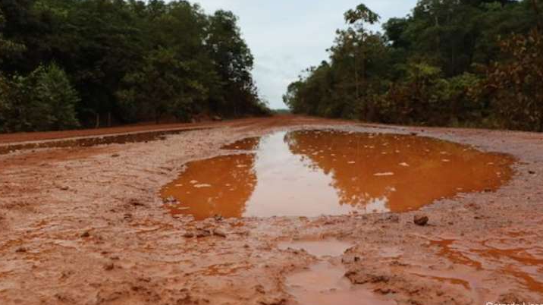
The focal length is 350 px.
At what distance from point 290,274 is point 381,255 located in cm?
75

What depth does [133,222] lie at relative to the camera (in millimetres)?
3644

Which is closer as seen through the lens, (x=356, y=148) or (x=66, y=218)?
(x=66, y=218)

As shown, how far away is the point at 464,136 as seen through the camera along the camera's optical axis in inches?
512

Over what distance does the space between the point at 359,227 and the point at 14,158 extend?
785 cm

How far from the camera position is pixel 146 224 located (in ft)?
11.8

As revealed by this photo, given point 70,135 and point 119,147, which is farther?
point 70,135

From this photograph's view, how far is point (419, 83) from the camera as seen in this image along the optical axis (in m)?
23.3

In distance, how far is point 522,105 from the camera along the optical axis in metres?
14.7

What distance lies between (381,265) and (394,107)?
77.6 ft

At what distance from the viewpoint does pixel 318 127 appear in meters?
22.1

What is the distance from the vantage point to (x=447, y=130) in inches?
623

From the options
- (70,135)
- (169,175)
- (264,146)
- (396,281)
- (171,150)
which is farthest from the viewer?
(70,135)

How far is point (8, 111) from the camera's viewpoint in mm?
17017

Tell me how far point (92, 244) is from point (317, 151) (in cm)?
794

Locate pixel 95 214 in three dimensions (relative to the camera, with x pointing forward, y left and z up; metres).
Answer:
(3.79, 1.88, -0.66)

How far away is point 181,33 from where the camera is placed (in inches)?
1455

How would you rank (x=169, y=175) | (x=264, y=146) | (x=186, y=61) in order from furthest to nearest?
1. (x=186, y=61)
2. (x=264, y=146)
3. (x=169, y=175)

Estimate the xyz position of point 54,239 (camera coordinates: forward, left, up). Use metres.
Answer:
(3.05, 1.86, -0.75)

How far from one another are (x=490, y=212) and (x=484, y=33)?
35.0 m

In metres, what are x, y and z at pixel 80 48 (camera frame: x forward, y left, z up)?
(27.36, 14.80, 8.06)

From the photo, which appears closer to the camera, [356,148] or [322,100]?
[356,148]

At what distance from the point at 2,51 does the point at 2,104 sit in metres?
3.26
